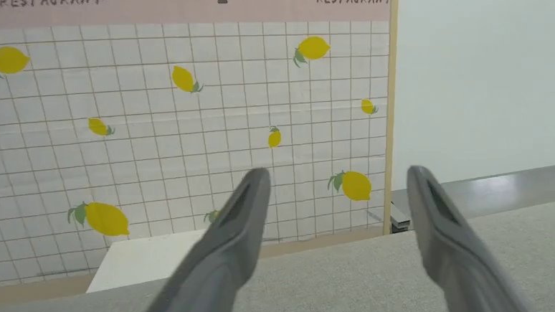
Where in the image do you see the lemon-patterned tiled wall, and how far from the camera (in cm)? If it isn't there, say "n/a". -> (120, 123), 80.0 centimetres
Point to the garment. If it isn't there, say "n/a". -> n/a
